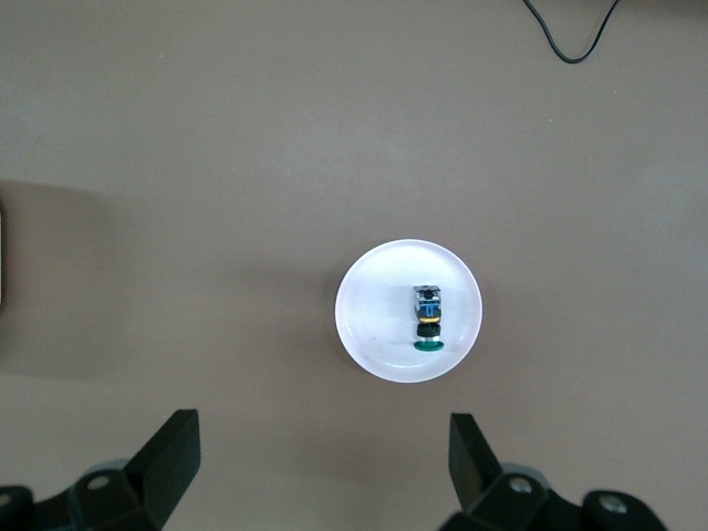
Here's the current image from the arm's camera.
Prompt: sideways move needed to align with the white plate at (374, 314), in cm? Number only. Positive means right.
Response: 3.7

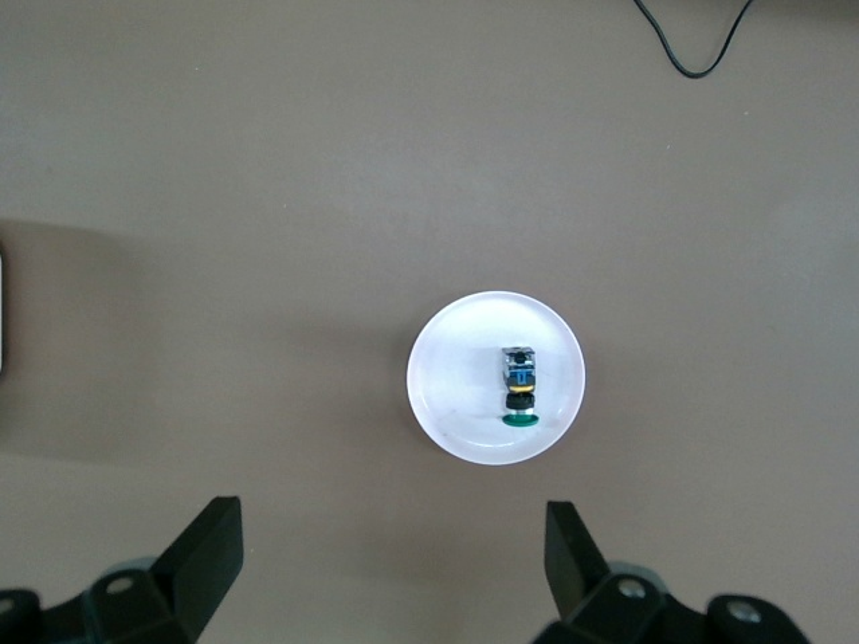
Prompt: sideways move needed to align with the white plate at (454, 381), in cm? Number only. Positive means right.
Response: 3.7

